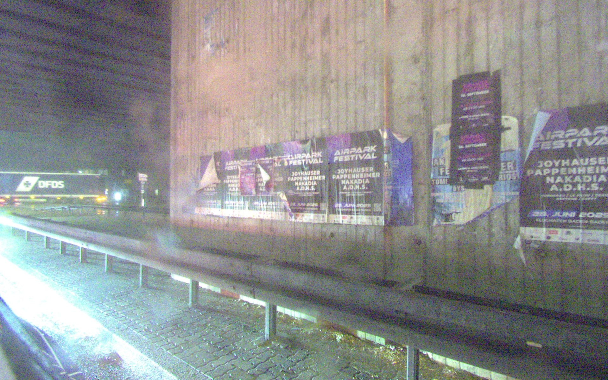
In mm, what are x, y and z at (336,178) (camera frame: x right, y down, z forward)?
(359, -96, 3055)

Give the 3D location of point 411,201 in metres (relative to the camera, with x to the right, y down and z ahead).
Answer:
(0.94, 0.10, 2.65)

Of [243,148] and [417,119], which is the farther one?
[243,148]

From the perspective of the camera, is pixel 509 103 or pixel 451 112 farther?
pixel 451 112

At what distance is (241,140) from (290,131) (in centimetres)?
80

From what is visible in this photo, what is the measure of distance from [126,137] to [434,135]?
68.1 ft

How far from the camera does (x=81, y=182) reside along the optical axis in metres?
43.3

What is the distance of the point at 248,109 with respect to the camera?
387 cm

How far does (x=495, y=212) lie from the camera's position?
2239 mm

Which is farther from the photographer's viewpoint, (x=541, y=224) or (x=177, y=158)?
(x=177, y=158)

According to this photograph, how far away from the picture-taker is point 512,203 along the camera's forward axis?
2164mm

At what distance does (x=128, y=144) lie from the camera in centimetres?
2160

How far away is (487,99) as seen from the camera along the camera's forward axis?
226 centimetres

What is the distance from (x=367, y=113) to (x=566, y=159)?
1461mm

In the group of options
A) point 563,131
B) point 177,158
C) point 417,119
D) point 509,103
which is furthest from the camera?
point 177,158

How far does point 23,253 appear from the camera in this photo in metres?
7.30

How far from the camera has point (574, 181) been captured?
6.45ft

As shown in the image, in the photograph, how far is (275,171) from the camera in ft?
11.8

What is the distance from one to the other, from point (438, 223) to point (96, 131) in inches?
787

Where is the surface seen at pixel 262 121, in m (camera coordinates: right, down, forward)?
(-0.43, -0.78, 3.73)

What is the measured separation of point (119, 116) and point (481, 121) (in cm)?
1596

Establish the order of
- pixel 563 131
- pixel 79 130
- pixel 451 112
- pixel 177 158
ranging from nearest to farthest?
1. pixel 563 131
2. pixel 451 112
3. pixel 177 158
4. pixel 79 130

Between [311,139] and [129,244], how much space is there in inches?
291
